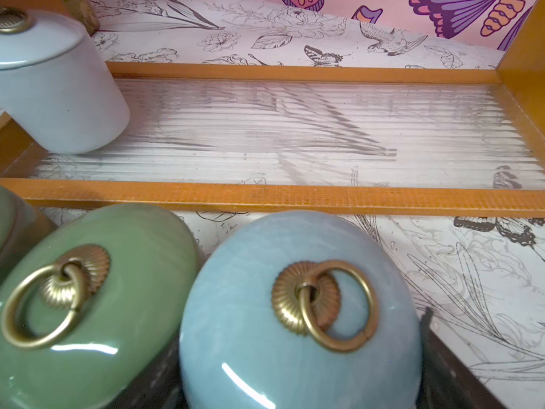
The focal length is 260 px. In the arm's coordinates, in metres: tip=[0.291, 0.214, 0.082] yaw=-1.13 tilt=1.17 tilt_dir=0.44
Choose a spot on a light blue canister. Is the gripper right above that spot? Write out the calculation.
Light blue canister: at (264, 375)
Going straight down, the gripper lands at: (304, 340)
Offset right in the picture ~ -0.010 m
Offset up in the picture ~ -0.014 m
Picture right, in the arm's axes = (cos(yaw), sin(yaw)) = (cos(-1.13), sin(-1.13)) = (0.427, -0.904)
Picture up, in the arm's axes = (-sin(yaw), cos(yaw)) = (0.904, 0.427)
Move = offset right * picture right + offset up * picture up = -0.010 * (0.427, -0.904) + (-0.014) * (0.904, 0.427) = (-0.017, 0.003) m
New position = tip + move = (0.291, 0.214) + (-0.017, 0.003) = (0.274, 0.217) m
Length of the move = sqrt((-0.017)**2 + 0.003**2) = 0.017 m
Lined up (within 0.02 m)? 0.017 < 0.02, so yes
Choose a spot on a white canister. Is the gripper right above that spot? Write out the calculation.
White canister: at (30, 56)
Going straight down, the gripper lands at: (304, 340)
Offset right in the picture ~ -0.175 m
Offset up in the picture ~ 0.142 m
Picture right, in the arm's axes = (cos(yaw), sin(yaw)) = (cos(-1.13), sin(-1.13)) = (0.427, -0.904)
Picture up, in the arm's axes = (-sin(yaw), cos(yaw)) = (0.904, 0.427)
Move = offset right * picture right + offset up * picture up = -0.175 * (0.427, -0.904) + 0.142 * (0.904, 0.427) = (0.054, 0.219) m
New position = tip + move = (0.291, 0.214) + (0.054, 0.219) = (0.345, 0.433) m
Length of the move = sqrt(0.054**2 + 0.219**2) = 0.226 m
Lined up (within 0.02 m)? 0.226 >= 0.02, so no
